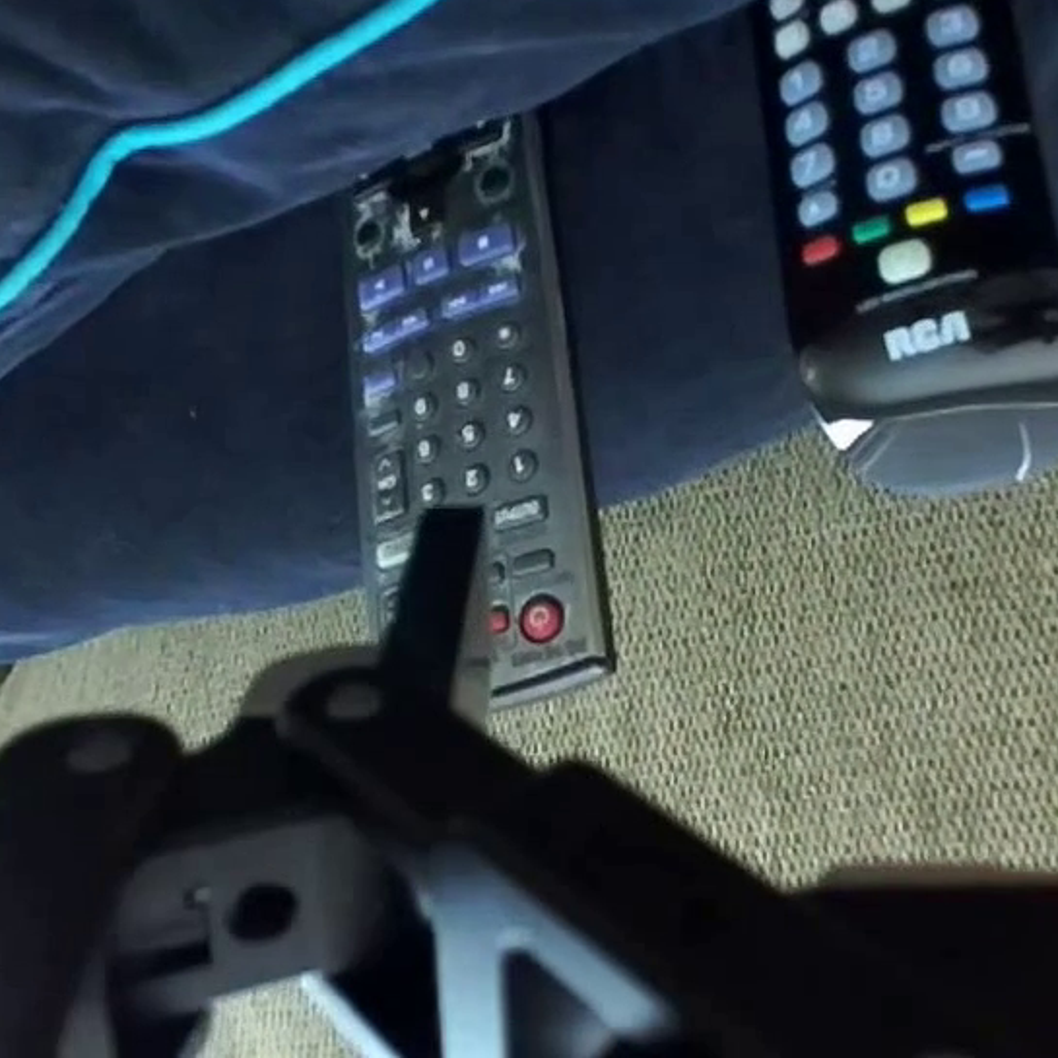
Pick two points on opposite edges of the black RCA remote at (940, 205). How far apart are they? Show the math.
Physical size ≈ 4.5 cm
Edge pixels: (779, 241), (1048, 182)
Apparent size = √((1048 − 779)² + (241 − 182)²) = 275 px
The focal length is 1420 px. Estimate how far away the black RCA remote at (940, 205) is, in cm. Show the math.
Depth = focal length × physical size ÷ apparent size = 1420 × 4.5 ÷ 275 = 23.2 cm
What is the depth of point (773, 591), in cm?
39.4
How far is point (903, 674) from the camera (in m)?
0.373
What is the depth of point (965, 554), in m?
0.378
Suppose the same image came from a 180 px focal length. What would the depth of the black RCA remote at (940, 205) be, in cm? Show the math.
Depth = focal length × physical size ÷ apparent size = 180 × 4.5 ÷ 275 = 2.9 cm
